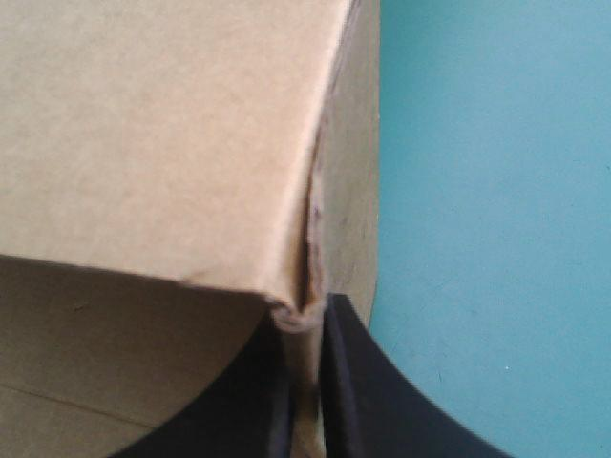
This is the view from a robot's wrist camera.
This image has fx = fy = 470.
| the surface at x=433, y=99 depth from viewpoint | 31.1 cm |
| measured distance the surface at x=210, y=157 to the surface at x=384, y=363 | 4.9 cm |
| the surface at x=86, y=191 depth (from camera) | 8.1 cm |
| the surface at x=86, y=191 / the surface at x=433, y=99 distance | 26.9 cm |
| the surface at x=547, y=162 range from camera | 27.8 cm |
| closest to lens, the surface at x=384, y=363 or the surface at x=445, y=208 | the surface at x=384, y=363 |
